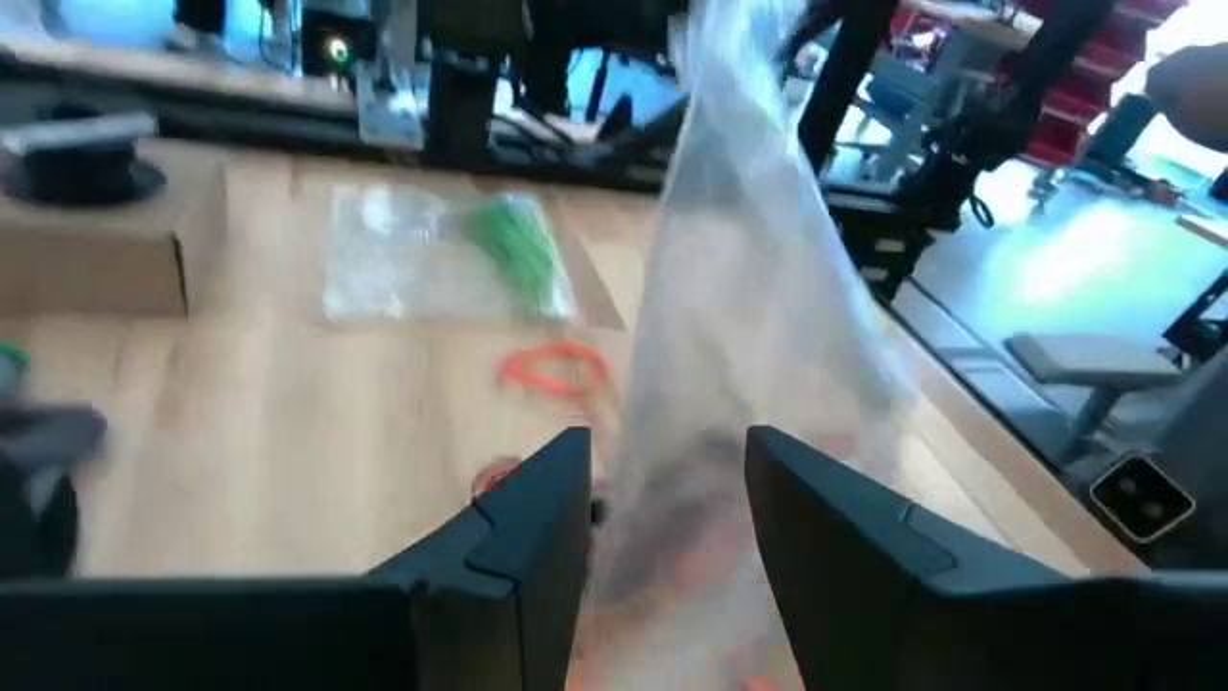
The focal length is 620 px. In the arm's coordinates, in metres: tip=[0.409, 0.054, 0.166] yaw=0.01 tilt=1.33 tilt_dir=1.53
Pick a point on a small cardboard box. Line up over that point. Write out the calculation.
Small cardboard box: pixel (118, 260)
Spot straight below the gripper: below the image
Error right in the image ≈ -0.237 m
Error up in the image ≈ 0.192 m
Image right, in the arm's axes = (cos(yaw), sin(yaw)) = (cos(0.01), sin(0.01)) = (1.000, 0.010)
Image up, in the arm's axes = (-sin(yaw), cos(yaw)) = (-0.010, 1.000)
Move = error right × image right + error up × image up = -0.237 × (1.000, 0.010) + 0.192 × (-0.010, 1.000) = (-0.239, 0.190) m
Goal = tip + move = (0.409, 0.054) + (-0.239, 0.190) = (0.170, 0.244) m
Distance to move = √((-0.239)² + 0.190²) = 0.305 m
Lined up to begin with (within 0.02 m)? 0.305 ≥ 0.02, so no
